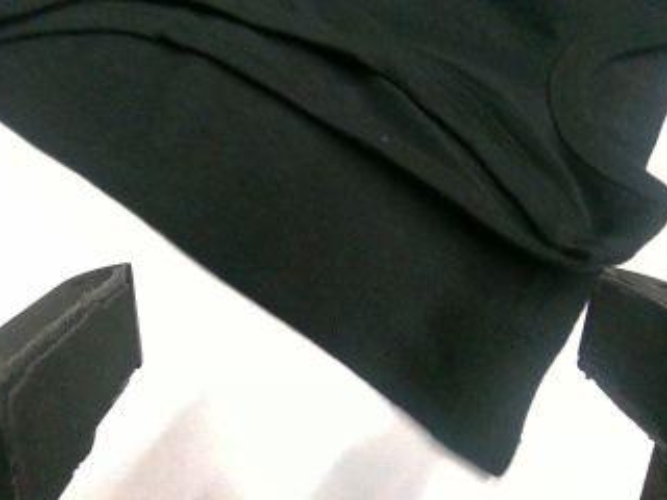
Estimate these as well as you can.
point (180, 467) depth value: 4.3 inches
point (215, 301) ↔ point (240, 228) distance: 1.0 inches
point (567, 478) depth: 4.8 inches
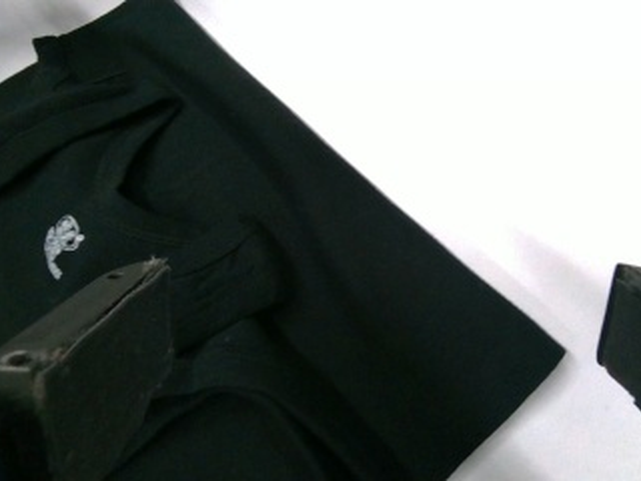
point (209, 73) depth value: 11.0 inches
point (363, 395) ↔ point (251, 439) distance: 1.8 inches
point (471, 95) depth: 9.0 inches
